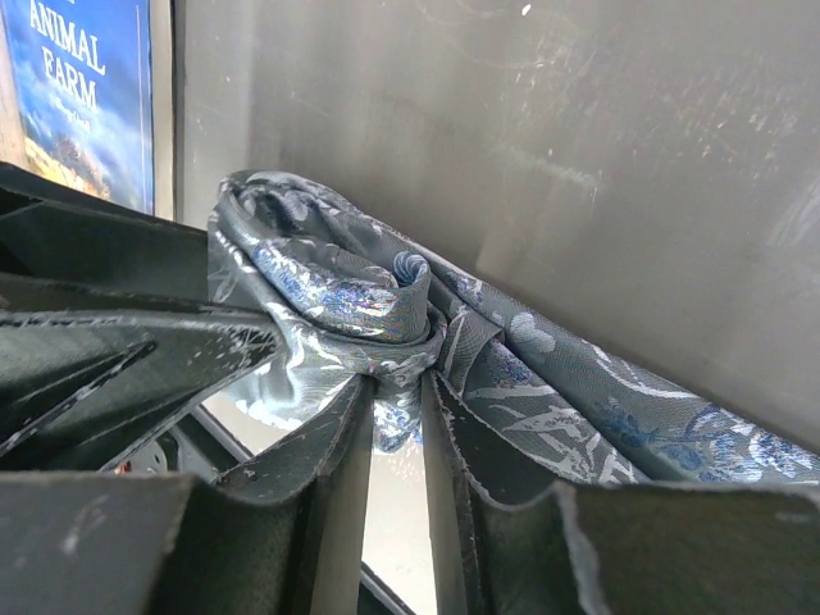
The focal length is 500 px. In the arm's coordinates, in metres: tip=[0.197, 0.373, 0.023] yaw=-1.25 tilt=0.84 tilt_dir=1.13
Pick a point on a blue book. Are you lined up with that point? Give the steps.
Blue book: pixel (74, 95)
Spot straight below the gripper: (397, 379)
Error right in the image: about -0.192 m
Error up in the image: about 0.086 m
Image right, in the arm's axes = (cos(yaw), sin(yaw)) = (cos(-1.25), sin(-1.25)) = (0.315, -0.949)
Image up, in the arm's axes = (-sin(yaw), cos(yaw)) = (0.949, 0.315)
Move = error right * image right + error up * image up = -0.192 * (0.315, -0.949) + 0.086 * (0.949, 0.315) = (0.021, 0.209) m
New position = tip + move = (0.197, 0.373) + (0.021, 0.209) = (0.218, 0.582) m
Length of the move = sqrt(0.021^2 + 0.209^2) = 0.210 m
Lined up (within 0.02 m)? 0.210 >= 0.02, so no
